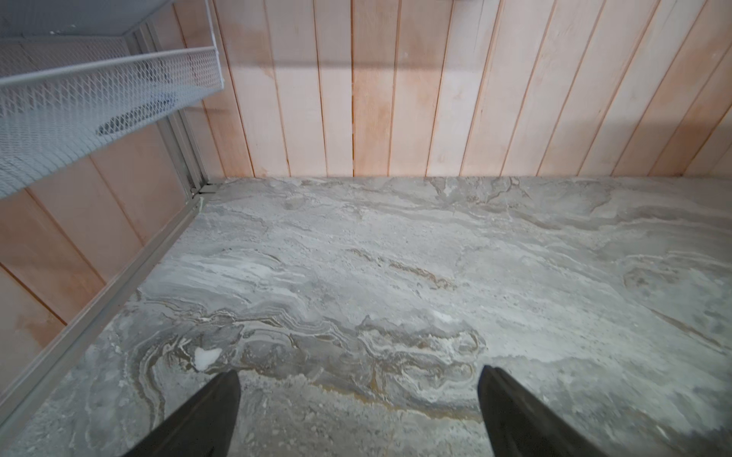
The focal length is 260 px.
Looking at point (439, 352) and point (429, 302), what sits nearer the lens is point (439, 352).
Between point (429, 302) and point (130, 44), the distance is 0.48 metres.
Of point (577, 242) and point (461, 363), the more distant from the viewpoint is point (577, 242).
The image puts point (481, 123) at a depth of 0.43 metres.
